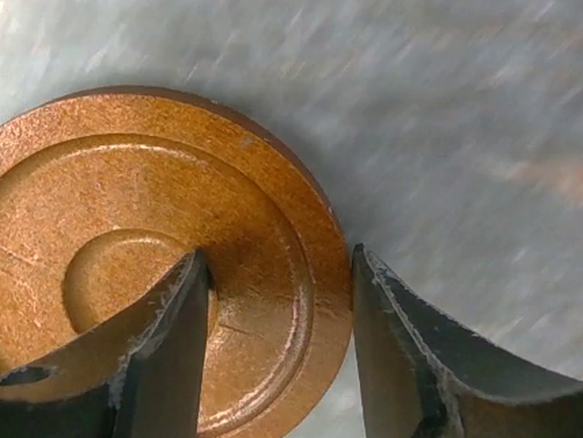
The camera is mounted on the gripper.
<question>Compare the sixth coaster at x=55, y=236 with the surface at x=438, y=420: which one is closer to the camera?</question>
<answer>Between the sixth coaster at x=55, y=236 and the surface at x=438, y=420, the one that comes first in depth is the surface at x=438, y=420.</answer>
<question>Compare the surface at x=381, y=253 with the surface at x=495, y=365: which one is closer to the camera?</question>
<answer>Between the surface at x=381, y=253 and the surface at x=495, y=365, the one that comes first in depth is the surface at x=495, y=365.</answer>
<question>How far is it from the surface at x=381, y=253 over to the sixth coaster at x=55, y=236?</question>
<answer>In the real scene, the surface at x=381, y=253 and the sixth coaster at x=55, y=236 are separated by 83 mm, point to point.</answer>
